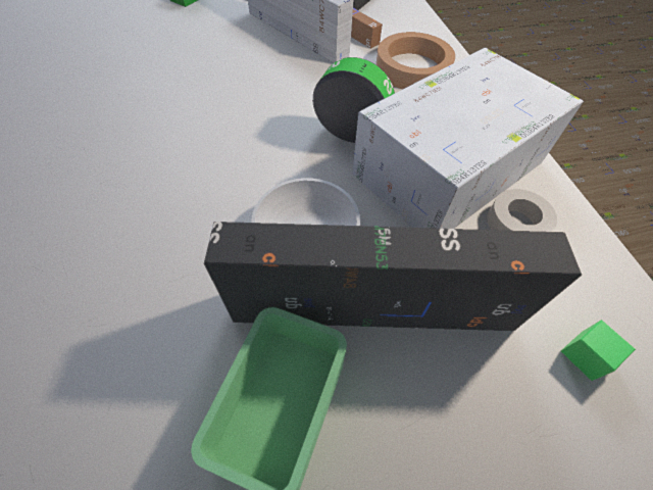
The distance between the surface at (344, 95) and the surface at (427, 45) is 22 centimeters.
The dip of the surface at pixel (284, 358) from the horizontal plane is 0 degrees.
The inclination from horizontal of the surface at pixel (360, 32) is 90 degrees.
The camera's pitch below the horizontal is 56 degrees.
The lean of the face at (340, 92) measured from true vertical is 0 degrees.
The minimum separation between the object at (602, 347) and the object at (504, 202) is 8 centimeters.
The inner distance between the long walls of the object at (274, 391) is 6 centimeters.
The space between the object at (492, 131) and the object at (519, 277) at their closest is 5 centimeters.
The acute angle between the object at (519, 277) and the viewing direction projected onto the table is 90 degrees.
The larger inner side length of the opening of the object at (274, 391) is 9 centimeters.
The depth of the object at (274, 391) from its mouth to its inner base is 4 centimeters.
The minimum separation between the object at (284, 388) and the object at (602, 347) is 17 centimeters.
